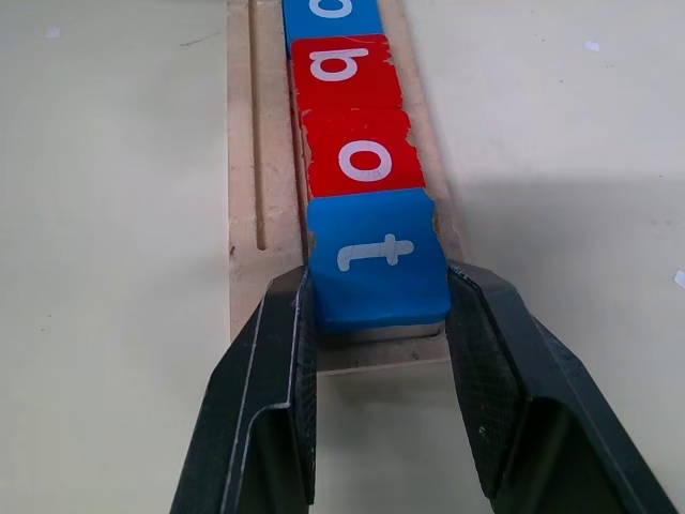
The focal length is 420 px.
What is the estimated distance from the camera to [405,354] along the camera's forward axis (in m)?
0.101

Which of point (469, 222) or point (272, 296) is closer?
point (272, 296)

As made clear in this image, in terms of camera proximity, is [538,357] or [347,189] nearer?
[538,357]

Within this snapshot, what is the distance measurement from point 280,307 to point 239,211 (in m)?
0.047

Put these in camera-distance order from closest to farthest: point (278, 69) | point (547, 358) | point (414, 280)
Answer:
1. point (547, 358)
2. point (414, 280)
3. point (278, 69)

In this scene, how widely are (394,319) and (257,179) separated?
0.190ft

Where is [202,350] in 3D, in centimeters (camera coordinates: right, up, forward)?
(-3.3, -2.3, 10.3)

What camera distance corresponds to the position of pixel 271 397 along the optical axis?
0.198 feet

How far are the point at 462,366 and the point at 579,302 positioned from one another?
51 millimetres

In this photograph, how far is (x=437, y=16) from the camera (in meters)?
0.155

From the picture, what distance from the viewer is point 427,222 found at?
0.097 meters

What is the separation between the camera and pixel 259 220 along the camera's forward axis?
11.4 centimetres

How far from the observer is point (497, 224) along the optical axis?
0.120 metres

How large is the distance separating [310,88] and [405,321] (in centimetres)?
7.6

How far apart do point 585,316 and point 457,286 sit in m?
0.049

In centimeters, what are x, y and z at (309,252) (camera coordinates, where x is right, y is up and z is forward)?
(-0.6, 0.1, 9.5)

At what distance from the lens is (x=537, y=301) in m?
0.111

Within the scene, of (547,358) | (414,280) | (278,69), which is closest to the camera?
(547,358)

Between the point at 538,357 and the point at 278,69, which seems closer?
the point at 538,357

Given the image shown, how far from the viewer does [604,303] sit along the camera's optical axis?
0.366ft

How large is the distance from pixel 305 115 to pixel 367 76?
0.075ft

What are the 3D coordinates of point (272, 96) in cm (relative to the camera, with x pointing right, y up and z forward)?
(-2.0, 5.0, 13.1)

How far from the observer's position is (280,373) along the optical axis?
0.063 metres
